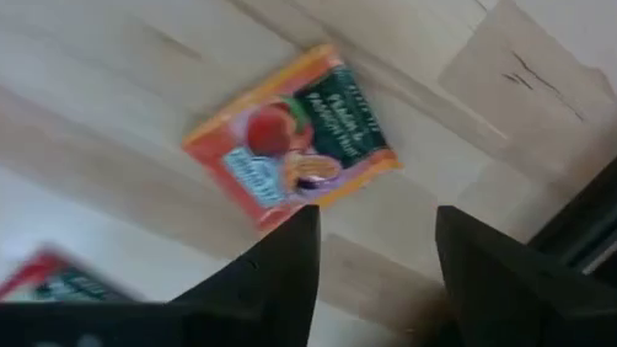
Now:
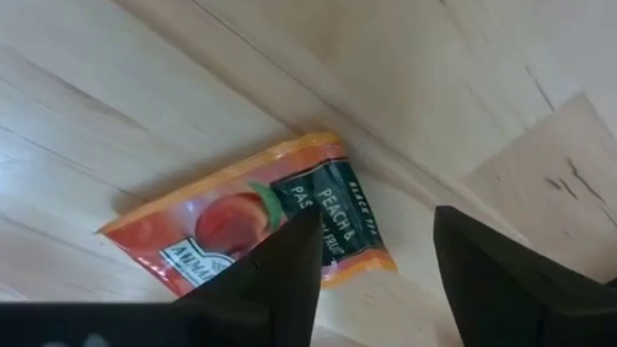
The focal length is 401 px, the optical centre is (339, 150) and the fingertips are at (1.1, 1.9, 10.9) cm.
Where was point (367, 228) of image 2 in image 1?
[370, 127]
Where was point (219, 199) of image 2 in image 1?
[259, 110]
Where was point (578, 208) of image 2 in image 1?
[539, 99]
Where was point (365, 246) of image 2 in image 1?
[373, 148]
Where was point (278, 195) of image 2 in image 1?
[300, 101]
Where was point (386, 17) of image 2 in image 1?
out of view
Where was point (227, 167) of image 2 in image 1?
[262, 84]
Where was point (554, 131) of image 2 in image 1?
[496, 30]
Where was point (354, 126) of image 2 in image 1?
[346, 43]
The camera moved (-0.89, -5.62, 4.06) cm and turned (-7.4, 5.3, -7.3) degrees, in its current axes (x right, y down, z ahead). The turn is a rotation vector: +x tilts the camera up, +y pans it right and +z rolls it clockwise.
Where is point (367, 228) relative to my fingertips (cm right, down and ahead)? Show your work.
Same point in image 1: (370, 127)
Lens distortion: small
Corrected for the turn = (370, 127) rotated by (7.4, -5.3, 7.3) degrees = (339, 76)
Shift in y = 76 - 228 = -152 px
Pixels from centre = 76 - 150 = -74 px
Depth = (focal length * move down - pixels from centre * move ahead) / shift = (401 * (-5.62) - (-74) * 4.06) / (-152) = (-2253.62 - (-300.44)) / (-152) = -1953.18 / (-152) = 12.8 cm
Right of the camera = (x - centre x) * depth / focal length = (367 - 339) * 12.8 / 401 = 0.9 cm
Down from the camera = (y - centre y) * depth / focal length = (228 - 150) * 12.8 / 401 = 2.5 cm
Offset = (right, down, depth) - fingertips = (0.9, 2.5, 12.8) - (1.1, 1.9, 10.9) = (-0.2, 0.6, 1.9) cm
Would the fingertips close on that exact spot? no
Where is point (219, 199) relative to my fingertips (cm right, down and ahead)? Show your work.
Same point in image 1: (259, 110)
Lens distortion: small
Corrected for the turn = (259, 110) rotated by (7.4, -5.3, 7.3) degrees = (227, 42)
Shift in y = 42 - 199 = -157 px
Pixels from centre = 42 - 150 = -108 px
Depth = (focal length * move down - pixels from centre * move ahead) / shift = (401 * (-5.62) - (-108) * 4.06) / (-157) = (-2253.62 - (-438.48)) / (-157) = -1815.14 / (-157) = 11.6 cm
Right of the camera = (x - centre x) * depth / focal length = (219 - 339) * 11.6 / 401 = -3.5 cm
Down from the camera = (y - centre y) * depth / focal length = (199 - 150) * 11.6 / 401 = 1.4 cm
Offset = (right, down, depth) - fingertips = (-3.5, 1.4, 11.6) - (1.1, 1.9, 10.9) = (-4.6, -0.5, 0.7) cm
Would the fingertips close on that exact spot? maybe
